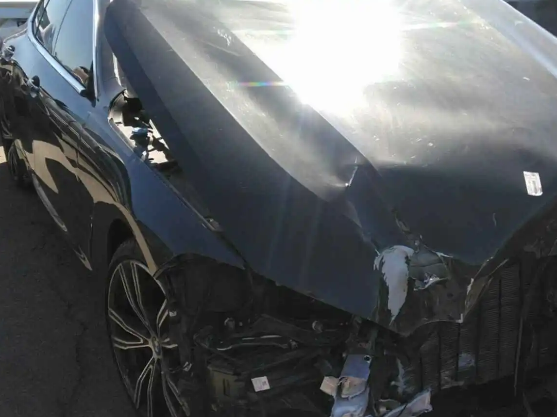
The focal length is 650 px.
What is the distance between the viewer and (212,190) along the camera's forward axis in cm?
215

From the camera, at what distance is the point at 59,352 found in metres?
3.41

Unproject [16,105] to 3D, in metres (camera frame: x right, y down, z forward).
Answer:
(-1.69, -0.67, 4.43)

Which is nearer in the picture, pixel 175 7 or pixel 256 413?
pixel 256 413

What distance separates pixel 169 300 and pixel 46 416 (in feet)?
3.74

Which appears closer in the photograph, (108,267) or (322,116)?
(322,116)

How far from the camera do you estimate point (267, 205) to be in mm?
2059

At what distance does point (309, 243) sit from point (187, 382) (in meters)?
0.66

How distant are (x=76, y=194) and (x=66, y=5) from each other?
1439 millimetres

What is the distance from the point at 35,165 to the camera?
4156mm

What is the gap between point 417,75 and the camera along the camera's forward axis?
8.82 ft

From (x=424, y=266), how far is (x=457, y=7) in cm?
202

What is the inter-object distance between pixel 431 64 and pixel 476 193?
92cm

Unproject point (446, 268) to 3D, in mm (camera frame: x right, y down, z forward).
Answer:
(507, 183, 1936)

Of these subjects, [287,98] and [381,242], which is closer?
[381,242]

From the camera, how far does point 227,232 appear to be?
209 cm

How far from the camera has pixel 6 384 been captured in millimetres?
3164

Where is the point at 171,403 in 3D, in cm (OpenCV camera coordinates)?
(-39, 72, 245)

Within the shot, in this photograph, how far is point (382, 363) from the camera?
2.10 metres

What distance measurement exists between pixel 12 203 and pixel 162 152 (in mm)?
3218

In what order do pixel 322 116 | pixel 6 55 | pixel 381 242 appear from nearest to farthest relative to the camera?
pixel 381 242
pixel 322 116
pixel 6 55

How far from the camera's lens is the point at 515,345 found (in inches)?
97.8

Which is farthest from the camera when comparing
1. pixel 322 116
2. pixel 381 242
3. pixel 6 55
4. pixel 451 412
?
pixel 6 55
